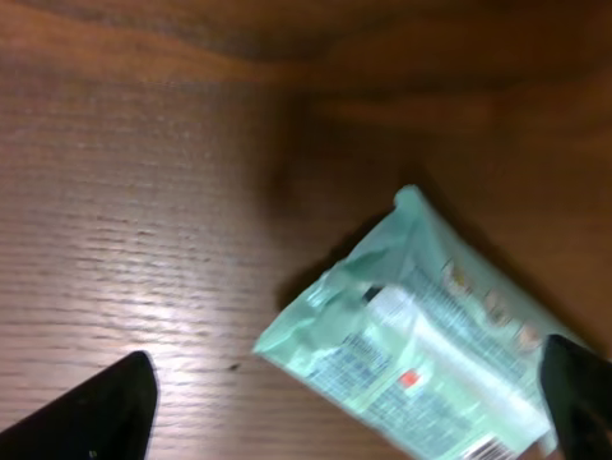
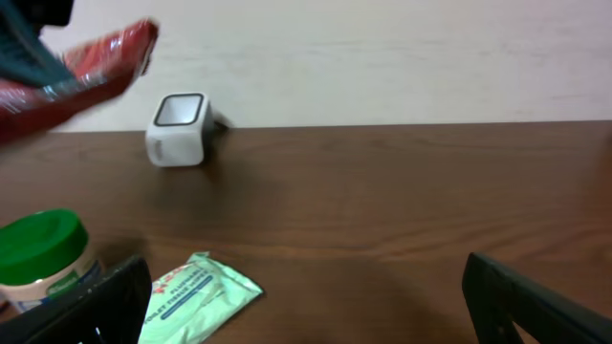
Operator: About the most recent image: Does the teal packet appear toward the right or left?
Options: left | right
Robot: left
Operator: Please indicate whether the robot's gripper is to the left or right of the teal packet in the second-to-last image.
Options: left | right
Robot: left
